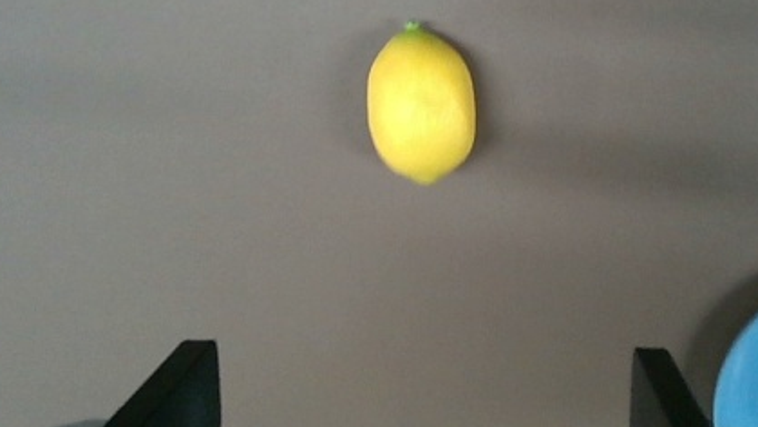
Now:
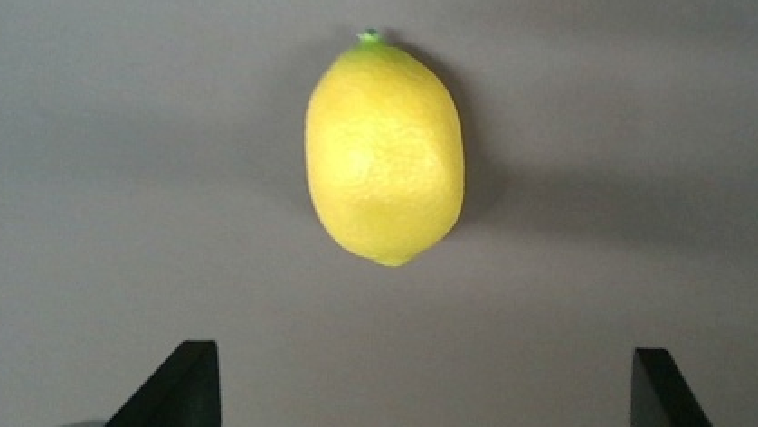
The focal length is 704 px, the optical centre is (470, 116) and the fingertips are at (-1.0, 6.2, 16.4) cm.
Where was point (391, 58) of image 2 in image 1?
[427, 43]
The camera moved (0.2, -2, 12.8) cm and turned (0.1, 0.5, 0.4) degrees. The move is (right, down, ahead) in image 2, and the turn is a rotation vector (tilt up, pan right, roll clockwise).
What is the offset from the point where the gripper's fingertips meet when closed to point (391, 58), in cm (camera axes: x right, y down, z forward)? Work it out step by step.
Same point in image 1: (427, 43)
Lens distortion: small
With the camera's turn undone = (427, 43) rotated by (-0.1, -0.5, -0.4) degrees = (420, 45)
Parallax in x = 420 - 391 = 29 px
Pixels from centre = 420 - 470 = -50 px
Depth = (focal length × move right - pixels from centre × move ahead) / parallax = (704 × 0.2 - (-50) × 12.8) / 29 = (140.8 - (-640)) / 29 = 780.8 / 29 = 26.9 cm
Right of the camera = (x - centre x) × depth / focal length = (391 - 470) × 26.9 / 704 = -3.0 cm
Down from the camera = (y - centre y) × depth / focal length = (58 - 116) × 26.9 / 704 = -2.2 cm
Offset = (right, down, depth) - fingertips = (-3.0, -2.2, 26.9) - (-1.0, 6.2, 16.4) = (-2.0, -8.4, 10.5) cm
Between the fingers? no
